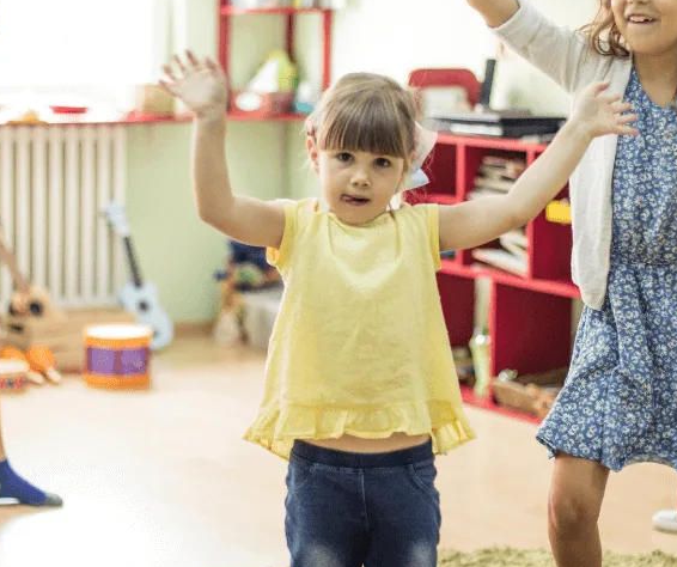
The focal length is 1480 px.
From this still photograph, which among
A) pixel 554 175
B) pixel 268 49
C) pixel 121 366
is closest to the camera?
pixel 554 175

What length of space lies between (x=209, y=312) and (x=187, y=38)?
105cm

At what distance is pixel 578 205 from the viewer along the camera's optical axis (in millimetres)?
2217

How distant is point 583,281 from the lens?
2.20 meters

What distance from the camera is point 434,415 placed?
1944 millimetres

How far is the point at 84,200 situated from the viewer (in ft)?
17.4

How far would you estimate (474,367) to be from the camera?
474 cm

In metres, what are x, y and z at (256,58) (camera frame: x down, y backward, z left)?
(-0.86, -5.65, 0.31)

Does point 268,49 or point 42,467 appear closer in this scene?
point 42,467

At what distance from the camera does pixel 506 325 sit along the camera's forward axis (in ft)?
14.9

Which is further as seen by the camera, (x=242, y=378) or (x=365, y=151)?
(x=242, y=378)

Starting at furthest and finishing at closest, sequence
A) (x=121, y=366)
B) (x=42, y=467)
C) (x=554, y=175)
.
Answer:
(x=121, y=366), (x=42, y=467), (x=554, y=175)

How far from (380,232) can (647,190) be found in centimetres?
46

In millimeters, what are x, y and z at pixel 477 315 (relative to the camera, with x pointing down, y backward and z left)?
(106, -4932, -465)

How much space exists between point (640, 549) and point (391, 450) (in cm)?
145

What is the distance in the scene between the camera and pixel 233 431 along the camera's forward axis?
4216 mm

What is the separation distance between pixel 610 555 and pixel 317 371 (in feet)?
4.63

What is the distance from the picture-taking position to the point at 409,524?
1.86 m

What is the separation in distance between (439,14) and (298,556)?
3.31m

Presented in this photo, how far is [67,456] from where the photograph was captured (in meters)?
3.95

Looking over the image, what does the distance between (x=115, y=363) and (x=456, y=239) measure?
3.00 m

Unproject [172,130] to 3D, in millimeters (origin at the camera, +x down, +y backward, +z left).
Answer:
(-568, -5494, 617)

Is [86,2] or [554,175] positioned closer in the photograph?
[554,175]
